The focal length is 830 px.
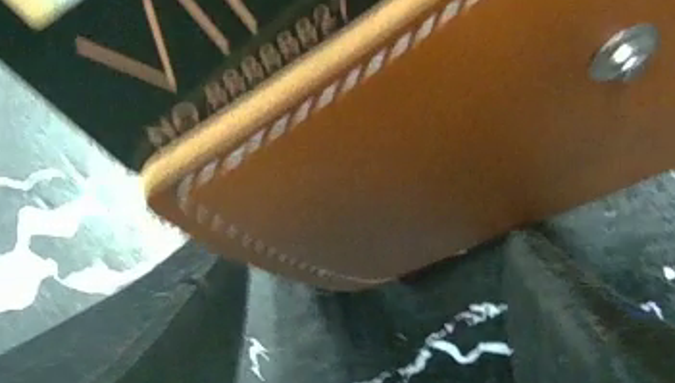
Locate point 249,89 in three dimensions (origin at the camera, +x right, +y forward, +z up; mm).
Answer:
(-8, 81, 10)

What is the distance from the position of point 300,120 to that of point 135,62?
0.69 inches

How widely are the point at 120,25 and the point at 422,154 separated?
42 millimetres

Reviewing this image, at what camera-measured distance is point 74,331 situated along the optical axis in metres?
0.100

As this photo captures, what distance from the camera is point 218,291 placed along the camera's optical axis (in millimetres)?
116

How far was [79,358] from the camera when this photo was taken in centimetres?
8.9

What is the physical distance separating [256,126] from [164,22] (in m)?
0.014

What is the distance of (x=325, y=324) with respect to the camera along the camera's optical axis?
0.167 metres

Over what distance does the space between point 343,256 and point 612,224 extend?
57 millimetres

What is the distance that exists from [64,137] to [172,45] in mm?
114

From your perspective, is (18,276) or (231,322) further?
(18,276)

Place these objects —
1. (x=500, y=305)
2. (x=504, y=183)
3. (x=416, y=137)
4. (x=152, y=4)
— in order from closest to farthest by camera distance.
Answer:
(x=152, y=4), (x=416, y=137), (x=504, y=183), (x=500, y=305)

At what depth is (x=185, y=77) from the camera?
78 mm

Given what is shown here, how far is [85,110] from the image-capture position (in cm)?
7.8

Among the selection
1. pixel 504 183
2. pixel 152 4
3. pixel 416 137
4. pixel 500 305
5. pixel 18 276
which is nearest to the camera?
pixel 152 4

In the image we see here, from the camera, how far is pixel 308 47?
0.259 feet

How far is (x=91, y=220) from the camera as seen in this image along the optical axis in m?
0.180

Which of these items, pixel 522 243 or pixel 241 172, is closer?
pixel 241 172

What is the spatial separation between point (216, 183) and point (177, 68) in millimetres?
15

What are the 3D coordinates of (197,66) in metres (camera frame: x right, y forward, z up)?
(-0.013, 0.078, 0.012)

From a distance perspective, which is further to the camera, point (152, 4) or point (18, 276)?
point (18, 276)

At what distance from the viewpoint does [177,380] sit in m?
0.093

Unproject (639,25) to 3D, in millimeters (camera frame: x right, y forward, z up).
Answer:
(35, 92, 19)
